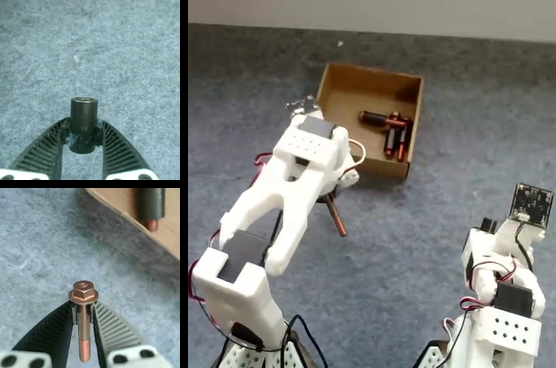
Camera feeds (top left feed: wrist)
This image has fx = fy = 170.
- distance from camera to the dark sleeve at (83, 116)?
- 11.1 cm.
- Tell me if the spot at pixel (63, 99) is beyond 32 cm from the camera. True or false?
- False.
- Find the distance between the spot at pixel (154, 105) and the camera.
- 17.2 cm.
